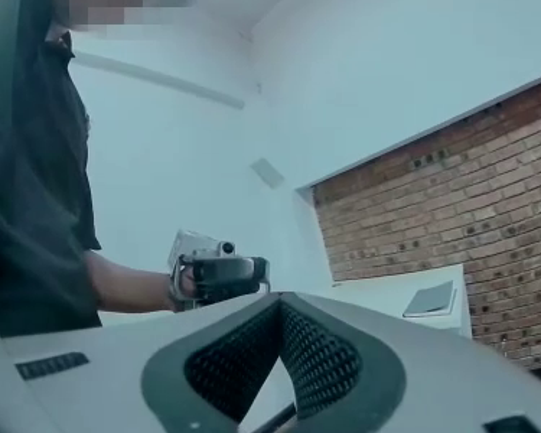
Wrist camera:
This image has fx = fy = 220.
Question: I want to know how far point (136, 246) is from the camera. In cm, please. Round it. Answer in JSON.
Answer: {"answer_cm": 87}

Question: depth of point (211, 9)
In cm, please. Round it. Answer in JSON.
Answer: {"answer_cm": 144}

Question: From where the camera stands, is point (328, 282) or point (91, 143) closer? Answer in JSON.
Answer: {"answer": "point (91, 143)"}

